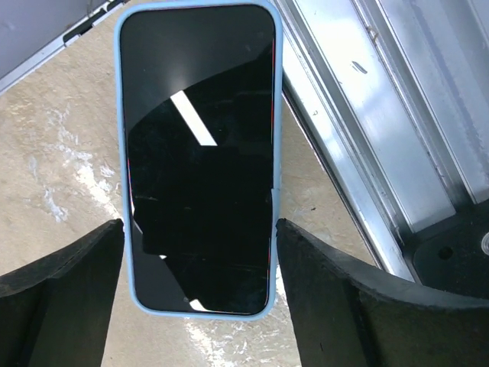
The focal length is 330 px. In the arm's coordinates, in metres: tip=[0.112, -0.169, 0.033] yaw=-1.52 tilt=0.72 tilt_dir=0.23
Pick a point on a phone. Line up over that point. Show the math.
Phone: pixel (199, 47)
Where the gripper would land: (203, 238)
Error right in the image ≈ -0.001 m
Error up in the image ≈ 0.087 m
Image right, in the arm's axes = (cos(yaw), sin(yaw)) = (cos(-1.52), sin(-1.52)) = (0.051, -0.999)
Image up, in the arm's axes = (-sin(yaw), cos(yaw)) = (0.999, 0.051)
Move = error right * image right + error up * image up = -0.001 * (0.051, -0.999) + 0.087 * (0.999, 0.051) = (0.087, 0.005) m
Goal = tip + move = (0.112, -0.169) + (0.087, 0.005) = (0.199, -0.164) m
Length of the move = sqrt(0.087^2 + 0.005^2) = 0.087 m
Lined up already (within 0.02 m)? 0.087 >= 0.02, so no
